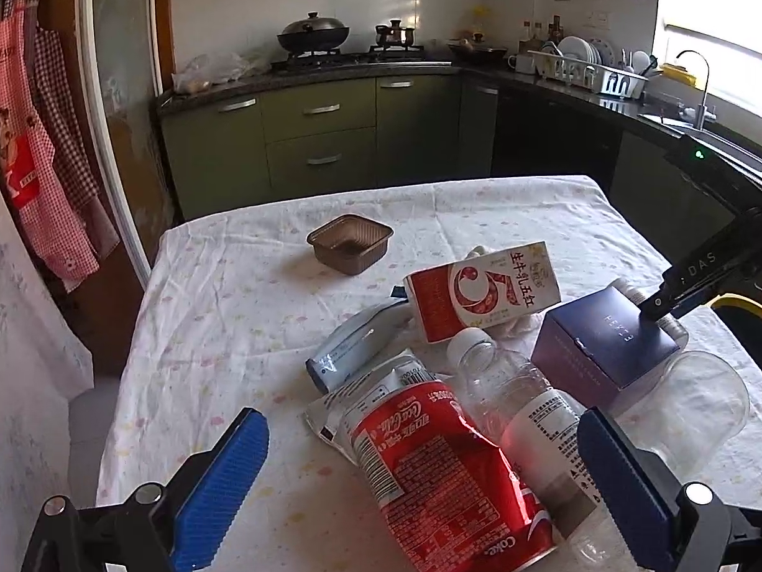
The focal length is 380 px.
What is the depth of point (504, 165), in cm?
140.1
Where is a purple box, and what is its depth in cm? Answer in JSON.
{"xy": [599, 351], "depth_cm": 22.4}
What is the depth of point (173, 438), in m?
0.22
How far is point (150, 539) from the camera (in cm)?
4.9
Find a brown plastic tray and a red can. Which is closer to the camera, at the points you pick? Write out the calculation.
Brown plastic tray: at (350, 242), depth ≈ 38.0 cm
Red can: at (457, 508), depth ≈ 15.2 cm
Comparison: 15.2 < 38.0
Closer to the camera: red can
